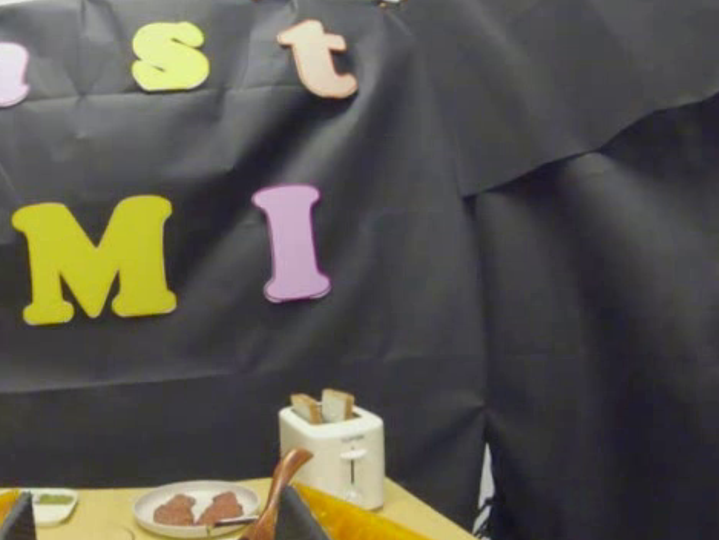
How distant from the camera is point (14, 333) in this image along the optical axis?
86.2cm

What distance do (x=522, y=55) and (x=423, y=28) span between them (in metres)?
0.430

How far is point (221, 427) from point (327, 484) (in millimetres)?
463

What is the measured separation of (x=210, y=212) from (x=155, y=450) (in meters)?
0.631

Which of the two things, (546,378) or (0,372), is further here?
(546,378)

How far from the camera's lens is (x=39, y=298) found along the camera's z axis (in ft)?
2.928

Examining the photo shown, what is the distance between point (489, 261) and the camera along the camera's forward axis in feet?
4.037

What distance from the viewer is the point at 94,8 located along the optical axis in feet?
3.402

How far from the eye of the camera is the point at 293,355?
1.110 metres

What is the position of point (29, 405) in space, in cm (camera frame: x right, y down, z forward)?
(-69.4, 34.2, 85.0)

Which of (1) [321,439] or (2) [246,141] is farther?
(2) [246,141]

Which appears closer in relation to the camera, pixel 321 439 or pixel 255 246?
pixel 321 439

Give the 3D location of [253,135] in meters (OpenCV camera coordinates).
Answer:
(-0.233, -0.365, 1.127)

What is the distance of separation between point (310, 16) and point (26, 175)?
0.968 m

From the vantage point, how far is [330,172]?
120.3 centimetres

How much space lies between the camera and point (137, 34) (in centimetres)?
107.2

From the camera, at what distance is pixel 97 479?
89.5 cm

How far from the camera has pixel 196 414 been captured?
1008 millimetres

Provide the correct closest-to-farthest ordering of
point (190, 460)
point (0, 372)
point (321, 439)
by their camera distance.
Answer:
1. point (321, 439)
2. point (0, 372)
3. point (190, 460)

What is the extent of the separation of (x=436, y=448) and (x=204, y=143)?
39.97 inches

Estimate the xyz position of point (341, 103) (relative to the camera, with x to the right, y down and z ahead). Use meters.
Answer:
(-0.016, -0.496, 1.262)

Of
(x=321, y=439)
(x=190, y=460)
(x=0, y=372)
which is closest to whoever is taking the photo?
(x=321, y=439)

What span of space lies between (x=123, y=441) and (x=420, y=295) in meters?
0.804
